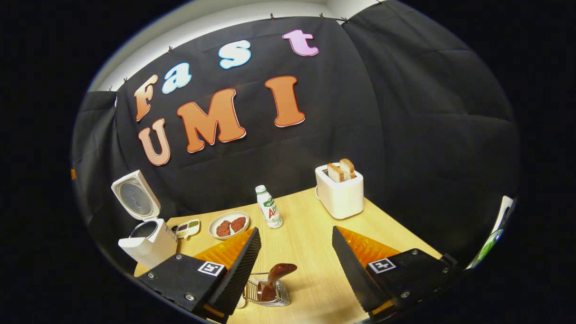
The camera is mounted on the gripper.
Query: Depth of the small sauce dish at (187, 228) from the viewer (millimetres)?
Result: The small sauce dish at (187, 228) has a depth from the camera of 549 millimetres.
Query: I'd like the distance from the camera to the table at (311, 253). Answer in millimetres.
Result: Looking through the camera, the table at (311, 253) is about 340 millimetres away.
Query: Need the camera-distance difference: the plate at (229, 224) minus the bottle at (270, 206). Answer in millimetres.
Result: With the bottle at (270, 206) set to zero depth, the plate at (229, 224) sits at 90 millimetres.
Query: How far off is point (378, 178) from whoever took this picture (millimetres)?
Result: From the lens, point (378, 178) is about 886 millimetres away.
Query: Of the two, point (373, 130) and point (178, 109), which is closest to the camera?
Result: The nearer to the camera, of point (373, 130) and point (178, 109), is point (178, 109).
